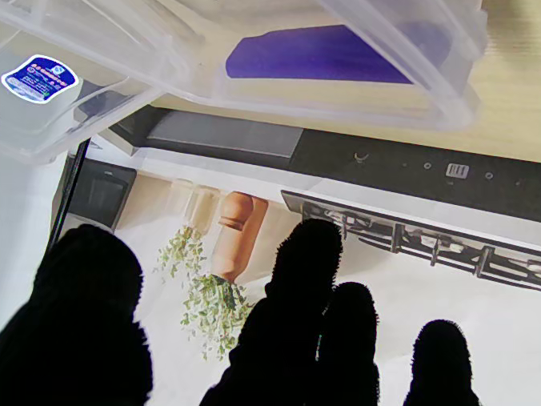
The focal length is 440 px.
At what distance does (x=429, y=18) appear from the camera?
11.6 cm

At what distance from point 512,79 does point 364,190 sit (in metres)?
0.313

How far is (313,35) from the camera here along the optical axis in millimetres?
258

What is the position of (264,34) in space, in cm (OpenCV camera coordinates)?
(-0.3, -10.8, 29.1)

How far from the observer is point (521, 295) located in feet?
1.517

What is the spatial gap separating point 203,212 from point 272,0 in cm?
54.4

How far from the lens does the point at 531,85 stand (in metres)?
0.276

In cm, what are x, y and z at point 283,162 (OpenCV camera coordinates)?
(2.2, -6.1, 67.4)

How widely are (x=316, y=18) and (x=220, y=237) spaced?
0.511 meters

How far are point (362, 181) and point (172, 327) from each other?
418mm

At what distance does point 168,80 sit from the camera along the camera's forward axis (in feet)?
0.951

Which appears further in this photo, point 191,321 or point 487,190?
point 191,321

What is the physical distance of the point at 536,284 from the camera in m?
0.457

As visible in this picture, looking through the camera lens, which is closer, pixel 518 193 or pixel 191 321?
pixel 518 193

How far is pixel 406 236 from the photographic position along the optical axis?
0.553m

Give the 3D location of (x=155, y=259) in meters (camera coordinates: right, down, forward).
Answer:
(-0.212, 0.105, 0.822)

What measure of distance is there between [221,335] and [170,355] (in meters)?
0.122

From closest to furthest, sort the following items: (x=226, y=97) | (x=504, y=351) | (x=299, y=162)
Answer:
(x=226, y=97) → (x=504, y=351) → (x=299, y=162)

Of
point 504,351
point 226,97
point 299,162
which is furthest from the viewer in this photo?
point 299,162

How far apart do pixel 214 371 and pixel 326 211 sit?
0.307 metres

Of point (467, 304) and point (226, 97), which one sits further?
point (467, 304)

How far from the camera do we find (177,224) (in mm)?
807

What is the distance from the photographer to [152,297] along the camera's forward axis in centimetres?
80.1
